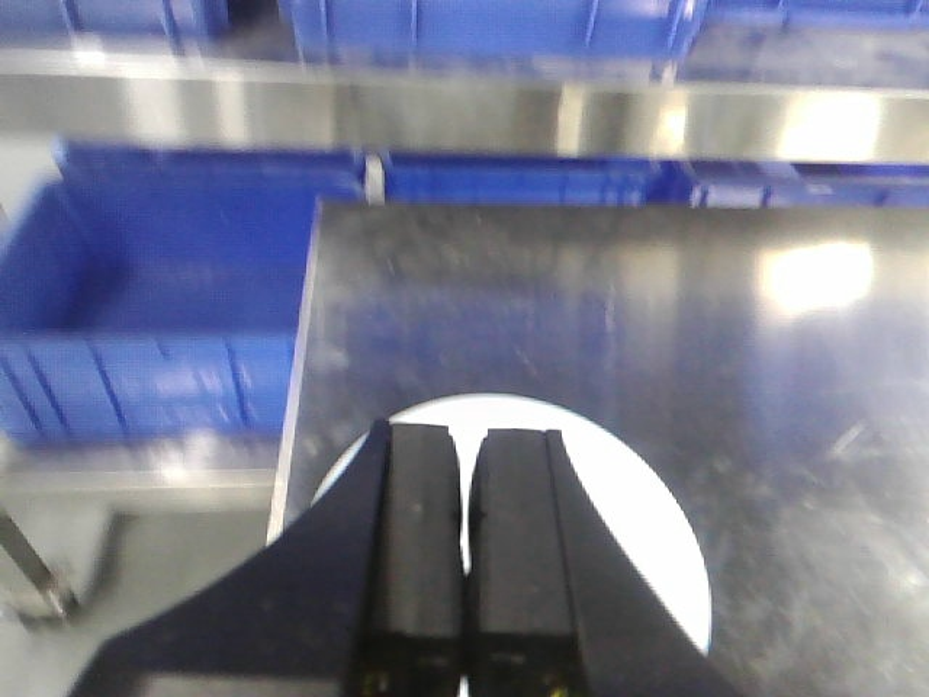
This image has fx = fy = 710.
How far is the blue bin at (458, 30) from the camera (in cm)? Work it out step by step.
Actual span ≈ 30.8 cm
Edge pixels: (295, 30), (698, 30)
Apparent span = 698 - 295 = 403 px
Depth = focal length * actual span / apparent span = 710 * 30.8 / 403 = 54.3 cm
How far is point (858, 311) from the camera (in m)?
0.503
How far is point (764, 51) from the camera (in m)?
0.590
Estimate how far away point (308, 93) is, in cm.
49.7
